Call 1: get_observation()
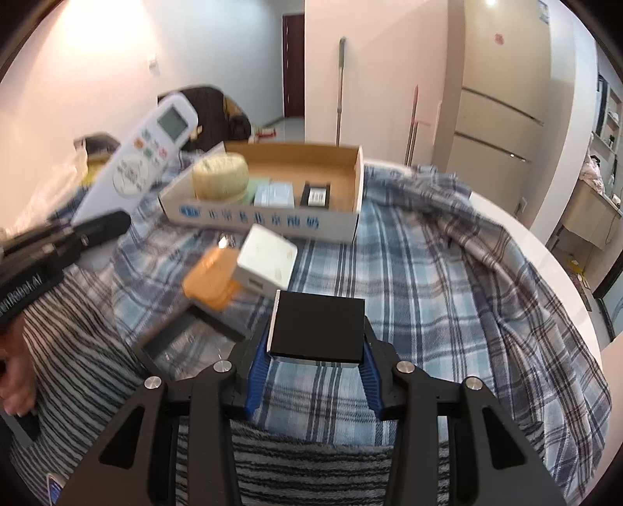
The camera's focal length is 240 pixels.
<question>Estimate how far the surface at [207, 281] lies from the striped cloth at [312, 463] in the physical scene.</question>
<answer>154 millimetres.</answer>
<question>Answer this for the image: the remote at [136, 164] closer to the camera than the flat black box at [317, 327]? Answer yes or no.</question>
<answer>No.</answer>
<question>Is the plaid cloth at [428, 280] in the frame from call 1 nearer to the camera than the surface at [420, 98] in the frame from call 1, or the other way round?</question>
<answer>The plaid cloth at [428, 280] in the frame from call 1.</answer>
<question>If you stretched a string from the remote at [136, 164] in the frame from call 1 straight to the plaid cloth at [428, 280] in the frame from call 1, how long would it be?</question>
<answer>262 millimetres.</answer>
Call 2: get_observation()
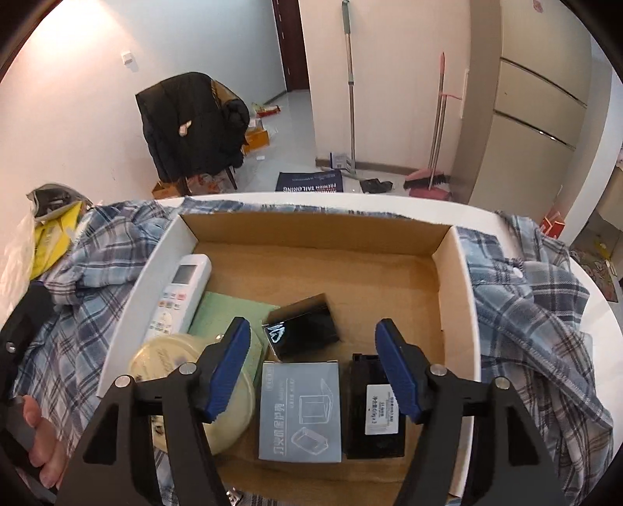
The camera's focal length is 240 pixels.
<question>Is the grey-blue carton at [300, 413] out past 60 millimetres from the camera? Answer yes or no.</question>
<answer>Yes.</answer>
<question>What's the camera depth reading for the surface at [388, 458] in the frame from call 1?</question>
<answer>89 millimetres.</answer>
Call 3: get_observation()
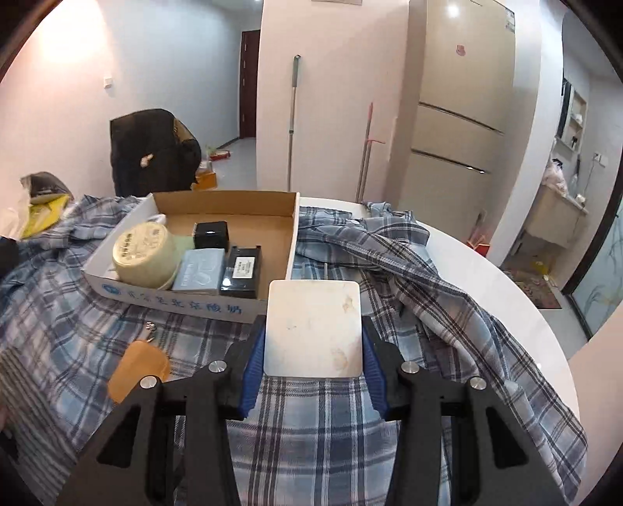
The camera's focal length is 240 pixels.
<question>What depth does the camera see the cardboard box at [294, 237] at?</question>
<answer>240 millimetres.</answer>
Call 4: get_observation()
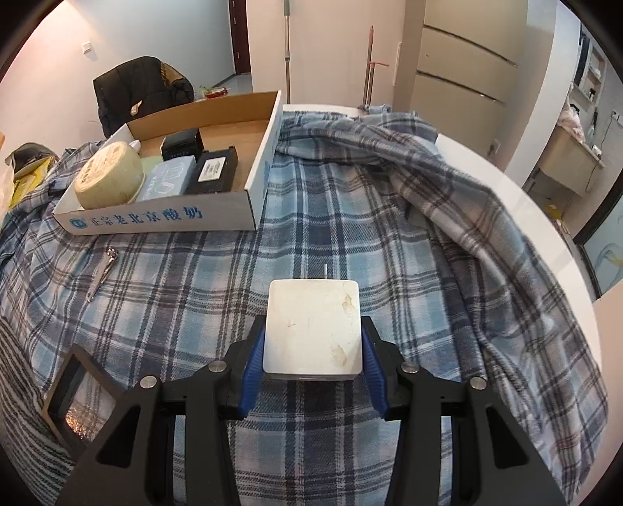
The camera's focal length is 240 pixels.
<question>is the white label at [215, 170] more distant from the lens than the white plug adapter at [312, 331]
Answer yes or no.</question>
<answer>Yes.</answer>
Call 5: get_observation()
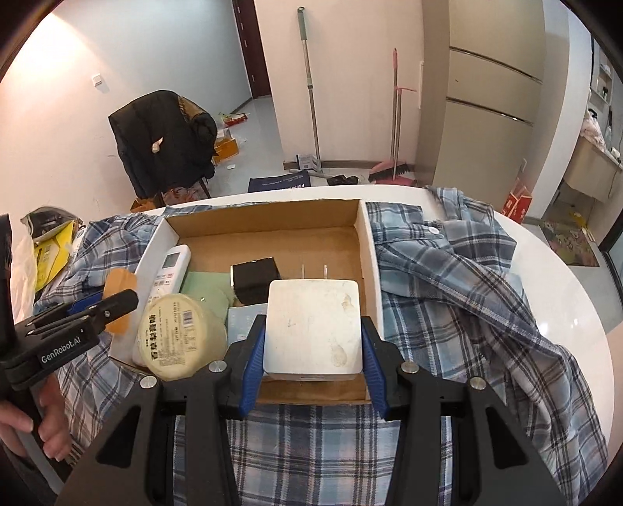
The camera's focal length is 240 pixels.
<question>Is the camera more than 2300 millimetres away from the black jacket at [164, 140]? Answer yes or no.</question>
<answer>No.</answer>
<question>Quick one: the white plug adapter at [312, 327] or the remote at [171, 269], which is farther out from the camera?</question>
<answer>The remote.</answer>
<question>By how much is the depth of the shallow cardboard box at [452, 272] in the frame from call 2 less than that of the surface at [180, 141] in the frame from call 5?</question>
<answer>928 millimetres.</answer>
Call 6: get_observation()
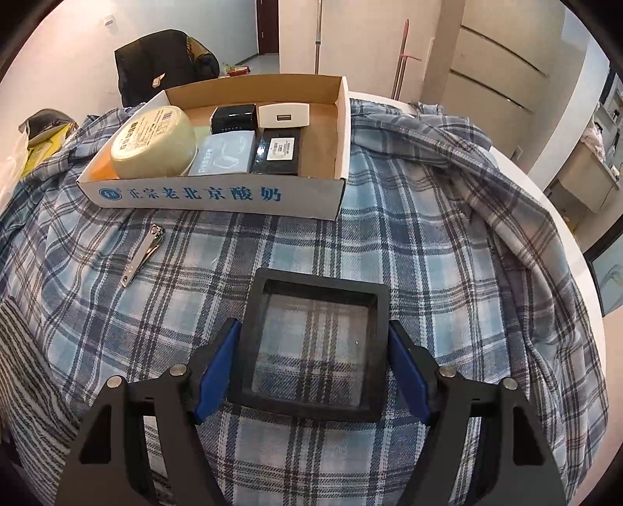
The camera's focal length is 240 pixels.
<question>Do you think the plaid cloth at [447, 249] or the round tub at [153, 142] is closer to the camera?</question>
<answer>The round tub.</answer>
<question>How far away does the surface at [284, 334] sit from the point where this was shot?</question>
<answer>122 millimetres.</answer>
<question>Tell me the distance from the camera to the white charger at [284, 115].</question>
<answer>179 millimetres.</answer>
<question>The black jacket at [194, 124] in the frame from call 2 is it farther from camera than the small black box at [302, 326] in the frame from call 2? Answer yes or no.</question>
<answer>Yes.</answer>
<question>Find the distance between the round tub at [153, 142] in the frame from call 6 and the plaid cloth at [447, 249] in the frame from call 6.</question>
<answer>219 millimetres.</answer>
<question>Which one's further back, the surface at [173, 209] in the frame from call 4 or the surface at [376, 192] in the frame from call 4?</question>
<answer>The surface at [376, 192] in the frame from call 4.</answer>
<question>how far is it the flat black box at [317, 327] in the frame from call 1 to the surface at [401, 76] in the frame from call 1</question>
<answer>1679 millimetres.</answer>
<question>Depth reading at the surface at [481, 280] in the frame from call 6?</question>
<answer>139 millimetres.</answer>
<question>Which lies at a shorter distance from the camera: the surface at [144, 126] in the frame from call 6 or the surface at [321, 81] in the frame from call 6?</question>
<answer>The surface at [144, 126] in the frame from call 6.</answer>
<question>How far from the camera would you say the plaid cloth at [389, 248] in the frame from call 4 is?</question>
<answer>157 millimetres.</answer>
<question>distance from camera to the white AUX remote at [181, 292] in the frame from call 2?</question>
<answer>171 millimetres.</answer>
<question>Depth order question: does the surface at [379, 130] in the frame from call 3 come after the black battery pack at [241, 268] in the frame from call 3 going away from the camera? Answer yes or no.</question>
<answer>Yes.</answer>
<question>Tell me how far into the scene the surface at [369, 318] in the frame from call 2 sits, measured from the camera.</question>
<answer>164 millimetres.</answer>
